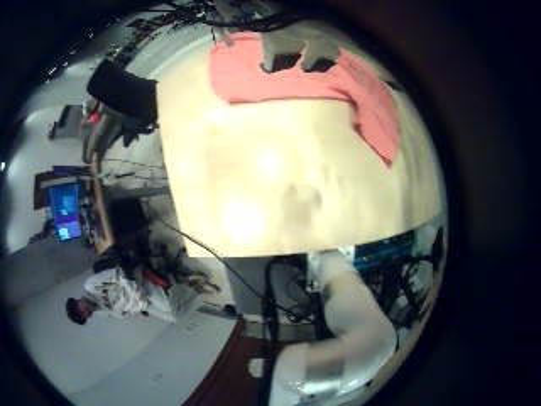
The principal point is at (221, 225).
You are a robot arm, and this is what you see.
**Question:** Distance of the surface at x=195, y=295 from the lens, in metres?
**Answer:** 1.440 m.

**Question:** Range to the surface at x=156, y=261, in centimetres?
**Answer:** Approximately 168.3 cm.

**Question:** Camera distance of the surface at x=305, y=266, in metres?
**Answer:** Roughly 0.376 m from the viewpoint.

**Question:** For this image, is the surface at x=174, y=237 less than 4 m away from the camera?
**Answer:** Yes

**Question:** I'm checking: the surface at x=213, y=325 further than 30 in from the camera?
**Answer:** Yes

